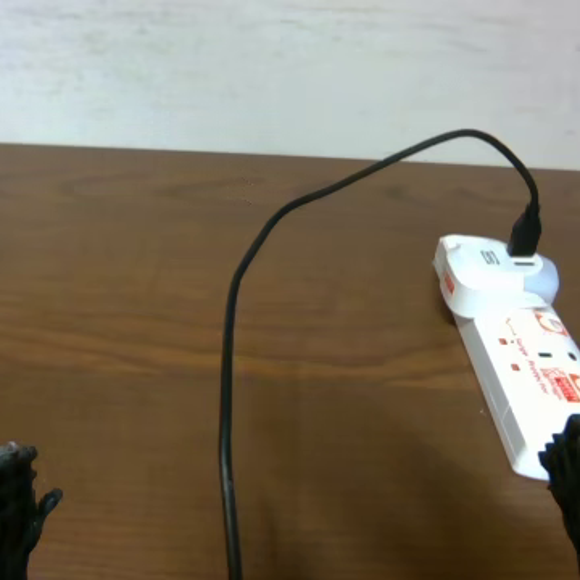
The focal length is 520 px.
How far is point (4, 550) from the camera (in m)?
0.084
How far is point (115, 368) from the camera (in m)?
0.323
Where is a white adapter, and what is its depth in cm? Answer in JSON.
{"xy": [535, 376], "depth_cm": 28.5}
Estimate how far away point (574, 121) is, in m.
0.560
